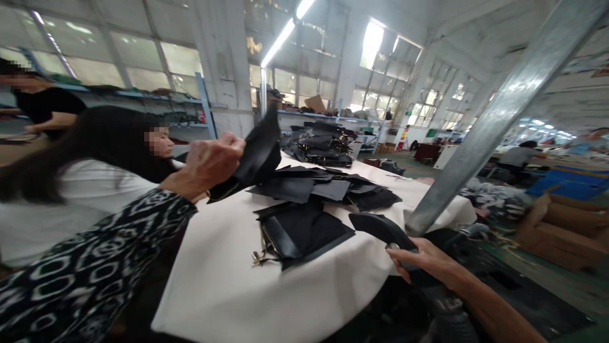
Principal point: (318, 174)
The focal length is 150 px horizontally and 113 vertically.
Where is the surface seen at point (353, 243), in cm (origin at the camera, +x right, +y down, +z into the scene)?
(10.2, 26.6, 42.9)

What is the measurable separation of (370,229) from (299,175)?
0.431 metres

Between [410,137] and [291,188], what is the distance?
7.065 m

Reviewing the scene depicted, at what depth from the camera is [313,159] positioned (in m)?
1.244

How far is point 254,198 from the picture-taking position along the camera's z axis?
626mm

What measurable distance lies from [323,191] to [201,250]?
1.342 feet

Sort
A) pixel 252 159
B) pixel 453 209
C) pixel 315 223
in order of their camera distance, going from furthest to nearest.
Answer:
pixel 453 209 → pixel 315 223 → pixel 252 159

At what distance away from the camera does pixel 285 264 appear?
0.341 metres

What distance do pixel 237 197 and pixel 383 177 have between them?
880 millimetres

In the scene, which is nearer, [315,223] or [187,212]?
[187,212]

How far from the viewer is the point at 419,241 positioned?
0.265 m

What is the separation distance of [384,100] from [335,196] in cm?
622.3

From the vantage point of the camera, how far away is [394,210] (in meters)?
0.568

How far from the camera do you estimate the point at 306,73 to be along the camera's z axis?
3.075 m

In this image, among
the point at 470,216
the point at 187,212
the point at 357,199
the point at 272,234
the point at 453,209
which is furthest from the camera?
the point at 470,216

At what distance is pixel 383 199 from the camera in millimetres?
629

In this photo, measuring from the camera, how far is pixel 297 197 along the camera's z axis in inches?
22.04

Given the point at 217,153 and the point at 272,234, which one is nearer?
the point at 217,153

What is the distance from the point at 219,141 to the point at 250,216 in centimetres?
38.8

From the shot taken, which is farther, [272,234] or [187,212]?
[272,234]

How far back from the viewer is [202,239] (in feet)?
1.284

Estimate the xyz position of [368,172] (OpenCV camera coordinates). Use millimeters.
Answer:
(377, -20, 1092)

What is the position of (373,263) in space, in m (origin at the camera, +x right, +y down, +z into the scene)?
(0.157, 0.332, 0.414)
